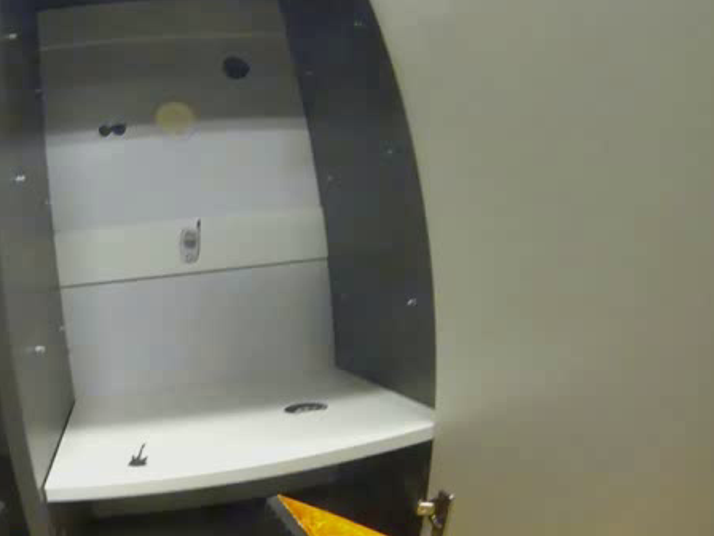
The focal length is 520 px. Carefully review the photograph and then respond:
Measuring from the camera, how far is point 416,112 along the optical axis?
1.299ft

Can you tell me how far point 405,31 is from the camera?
37.8cm

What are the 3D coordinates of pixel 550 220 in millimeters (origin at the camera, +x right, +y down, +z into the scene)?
(120, -31, 293)

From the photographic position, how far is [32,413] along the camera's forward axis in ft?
0.959

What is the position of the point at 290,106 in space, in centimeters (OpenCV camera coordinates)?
(-6.9, -22.5, 60.1)

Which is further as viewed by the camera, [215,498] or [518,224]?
[215,498]

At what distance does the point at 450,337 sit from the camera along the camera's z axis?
398 mm

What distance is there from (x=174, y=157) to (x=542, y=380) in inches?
17.83

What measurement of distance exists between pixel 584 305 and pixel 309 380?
36.0cm

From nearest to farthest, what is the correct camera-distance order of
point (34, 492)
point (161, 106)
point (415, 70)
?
point (34, 492) < point (415, 70) < point (161, 106)

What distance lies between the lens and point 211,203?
1.807 ft

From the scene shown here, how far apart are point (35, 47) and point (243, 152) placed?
283mm

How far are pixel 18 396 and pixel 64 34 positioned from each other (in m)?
0.497

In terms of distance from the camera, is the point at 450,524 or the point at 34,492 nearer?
the point at 34,492

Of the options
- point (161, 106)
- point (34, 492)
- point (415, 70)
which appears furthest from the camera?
point (161, 106)

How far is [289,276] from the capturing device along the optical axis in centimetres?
58.6

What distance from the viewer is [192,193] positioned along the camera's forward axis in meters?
0.542

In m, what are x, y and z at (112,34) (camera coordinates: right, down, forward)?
(-0.267, -0.333, 0.512)

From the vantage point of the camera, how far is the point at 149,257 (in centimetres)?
51.6

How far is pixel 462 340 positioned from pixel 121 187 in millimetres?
393

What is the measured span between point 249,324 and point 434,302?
9.47 inches

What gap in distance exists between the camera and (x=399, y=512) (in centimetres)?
45.7
